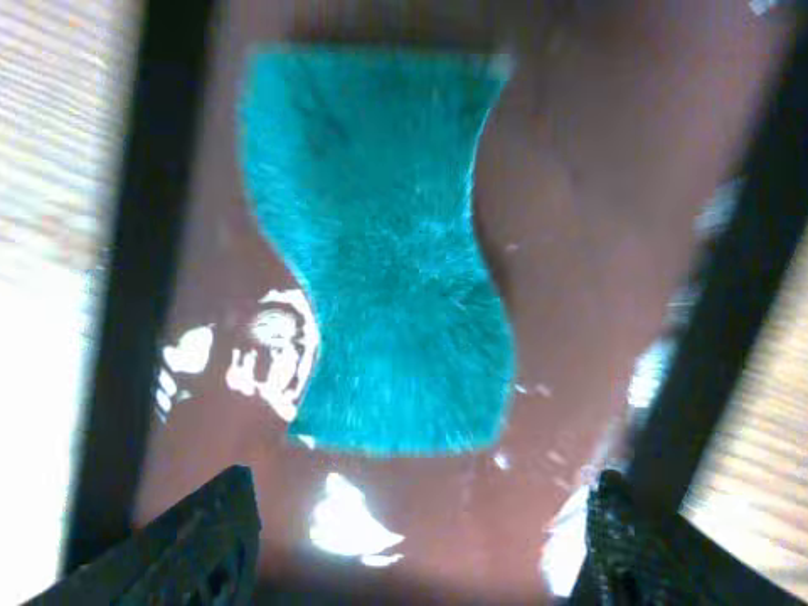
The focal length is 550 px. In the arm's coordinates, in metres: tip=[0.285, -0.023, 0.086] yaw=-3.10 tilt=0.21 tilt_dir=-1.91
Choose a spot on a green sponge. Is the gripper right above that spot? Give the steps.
Green sponge: at (398, 253)
Spot straight below the gripper: (399, 326)
Gap right in the image: about -0.001 m
Gap up in the image: about 0.028 m
Image right, in the arm's axes = (cos(yaw), sin(yaw)) = (cos(-3.10), sin(-3.10)) = (-0.999, -0.042)
Image up, in the arm's axes = (-sin(yaw), cos(yaw)) = (0.042, -0.999)
Move = gap right * image right + gap up * image up = -0.001 * (-0.999, -0.042) + 0.028 * (0.042, -0.999) = (0.002, -0.028) m
New position = tip + move = (0.285, -0.023) + (0.002, -0.028) = (0.287, -0.051) m
Length of the move = sqrt(0.002^2 + (-0.028)^2) = 0.028 m
Lined up (within 0.02 m)? 0.028 >= 0.02, so no
